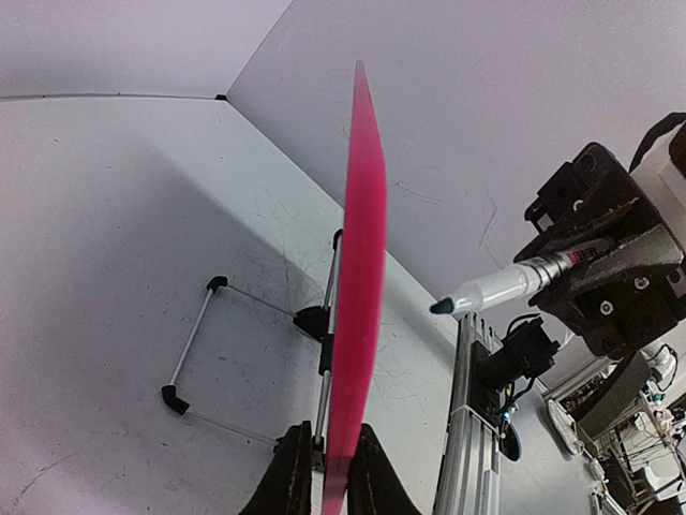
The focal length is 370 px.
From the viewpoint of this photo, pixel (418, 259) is 75.0 centimeters away.
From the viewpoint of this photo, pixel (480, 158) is 65.9 centimeters away.
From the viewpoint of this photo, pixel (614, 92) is 51.7 centimeters away.
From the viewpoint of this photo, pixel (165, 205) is 40.0 centimeters away.
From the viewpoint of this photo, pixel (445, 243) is 72.2 centimeters away.
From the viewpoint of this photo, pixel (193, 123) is 58.8 centimeters away.
